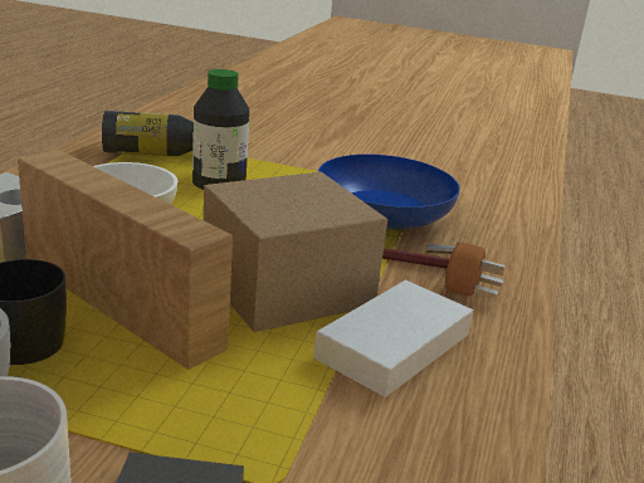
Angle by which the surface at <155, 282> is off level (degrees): 90 deg
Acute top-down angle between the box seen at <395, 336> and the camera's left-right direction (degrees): 51 deg
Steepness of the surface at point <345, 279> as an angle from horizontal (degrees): 90 deg
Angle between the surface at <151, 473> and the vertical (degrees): 90 deg
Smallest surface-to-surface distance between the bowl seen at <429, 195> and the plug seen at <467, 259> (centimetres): 5.9 cm
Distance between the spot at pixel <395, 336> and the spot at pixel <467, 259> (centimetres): 12.4 cm
